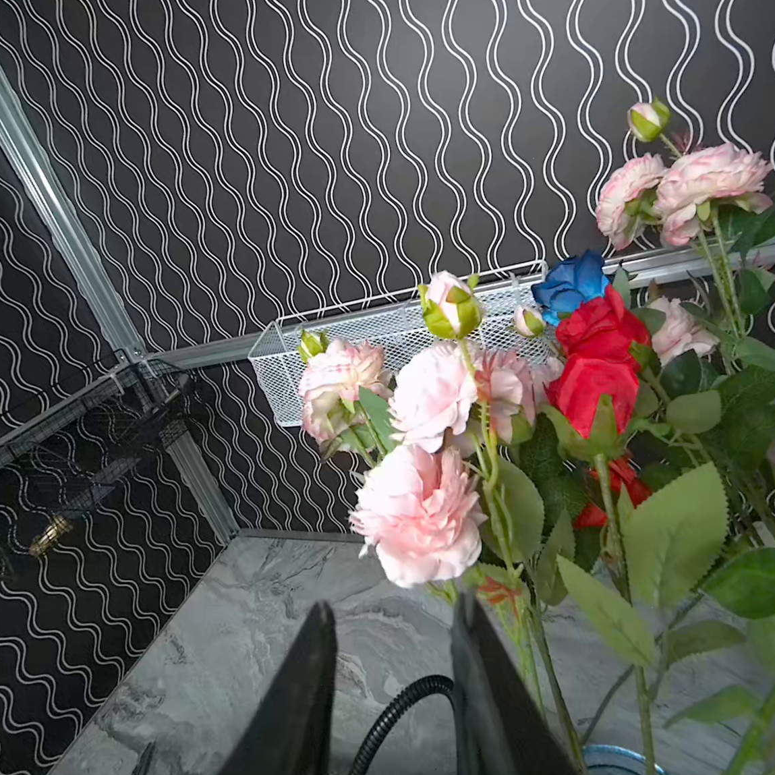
Q1. If this photo were flipped top-to-bottom, which side of the flowers seen at column 597, row 364 would the pink bloom be on: left or right?
1. left
2. right
A1. 1

Q2. Would denying that the pink bloom is to the right of the flowers seen at column 597, row 364 be a mistake?
1. no
2. yes
A2. 1

Q3. After mirroring the image left-to-right, which would appear higher, the flowers seen at column 597, row 364 or the pink bloom?
1. the pink bloom
2. the flowers
A3. 2

